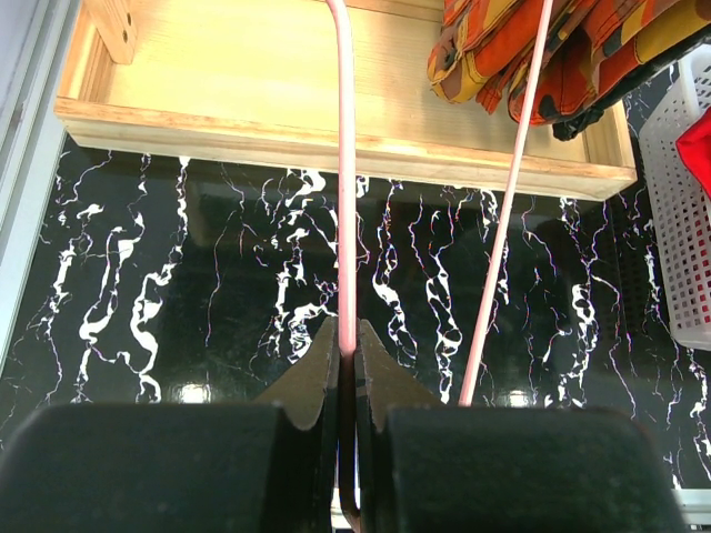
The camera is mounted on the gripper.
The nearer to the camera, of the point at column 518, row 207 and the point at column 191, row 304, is the point at column 191, row 304.
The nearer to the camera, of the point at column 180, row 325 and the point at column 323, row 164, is the point at column 180, row 325.
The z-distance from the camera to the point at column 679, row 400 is 453 millimetres.
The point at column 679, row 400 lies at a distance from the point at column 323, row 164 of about 447 millimetres.
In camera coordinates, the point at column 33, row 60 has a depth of 454 millimetres.
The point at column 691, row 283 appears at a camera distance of 428 millimetres.
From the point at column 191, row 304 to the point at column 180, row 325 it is 21 millimetres.
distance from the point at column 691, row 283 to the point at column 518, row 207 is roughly 184 millimetres
